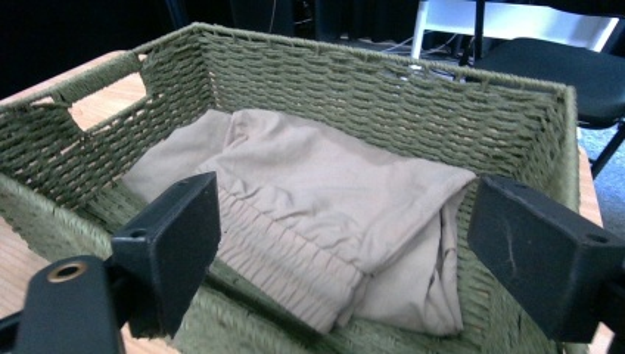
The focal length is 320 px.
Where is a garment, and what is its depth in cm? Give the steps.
Pixel: (332, 183)
Edge pixels: (133, 168), (456, 270)
Apparent size = √((456 − 133)² + (270 − 168)²) = 339 px
Actual size ≈ 30.5 cm
Depth = focal length × actual size ÷ apparent size = 320 × 30.5 ÷ 339 = 28.8 cm
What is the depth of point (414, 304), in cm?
22.1
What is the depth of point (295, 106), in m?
0.372
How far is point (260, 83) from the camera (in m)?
0.377
